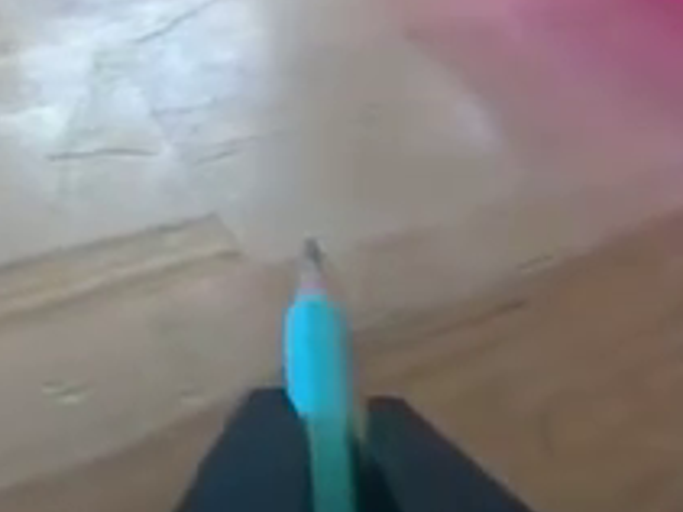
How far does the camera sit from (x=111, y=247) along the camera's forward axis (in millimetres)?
175

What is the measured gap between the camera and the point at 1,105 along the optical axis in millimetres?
197

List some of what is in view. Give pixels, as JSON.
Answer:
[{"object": "thin teal pencil", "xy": [315, 348]}]

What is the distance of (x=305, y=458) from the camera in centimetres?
8.9

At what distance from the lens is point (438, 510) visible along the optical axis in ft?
0.26

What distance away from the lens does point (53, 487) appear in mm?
144

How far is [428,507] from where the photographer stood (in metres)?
0.08

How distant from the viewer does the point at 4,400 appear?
0.500 ft
